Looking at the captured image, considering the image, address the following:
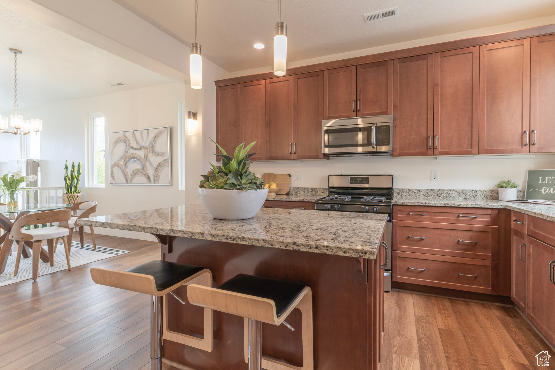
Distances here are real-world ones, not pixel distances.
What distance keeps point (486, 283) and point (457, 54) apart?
2.14m

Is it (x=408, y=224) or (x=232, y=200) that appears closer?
(x=232, y=200)

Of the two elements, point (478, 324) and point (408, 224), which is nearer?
point (478, 324)

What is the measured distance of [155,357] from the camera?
1.28 m

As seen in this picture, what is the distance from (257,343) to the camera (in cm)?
104

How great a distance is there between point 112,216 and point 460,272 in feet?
9.11

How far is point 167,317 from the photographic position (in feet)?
5.08

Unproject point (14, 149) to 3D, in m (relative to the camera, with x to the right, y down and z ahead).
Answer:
(-6.12, -0.83, 6.43)

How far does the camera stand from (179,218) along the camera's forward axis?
1.40 m

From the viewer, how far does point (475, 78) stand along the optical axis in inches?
103

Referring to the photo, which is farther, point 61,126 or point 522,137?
point 61,126

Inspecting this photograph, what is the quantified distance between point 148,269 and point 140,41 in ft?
7.90

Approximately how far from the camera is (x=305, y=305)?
115 centimetres

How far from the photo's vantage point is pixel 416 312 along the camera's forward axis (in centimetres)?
229

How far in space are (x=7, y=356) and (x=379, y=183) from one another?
340cm

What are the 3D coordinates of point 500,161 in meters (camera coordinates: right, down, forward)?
(2.27, -0.24, 2.82)

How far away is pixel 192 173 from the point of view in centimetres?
365

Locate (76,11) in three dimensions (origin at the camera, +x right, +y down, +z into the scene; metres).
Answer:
(-1.59, -1.37, 2.18)

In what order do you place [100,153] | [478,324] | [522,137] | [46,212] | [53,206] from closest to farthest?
1. [478,324]
2. [522,137]
3. [46,212]
4. [53,206]
5. [100,153]

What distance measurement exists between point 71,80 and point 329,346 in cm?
532

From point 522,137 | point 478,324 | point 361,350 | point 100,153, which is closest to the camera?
point 361,350

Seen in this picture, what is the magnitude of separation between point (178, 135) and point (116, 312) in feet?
9.61

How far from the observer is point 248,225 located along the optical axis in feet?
4.00
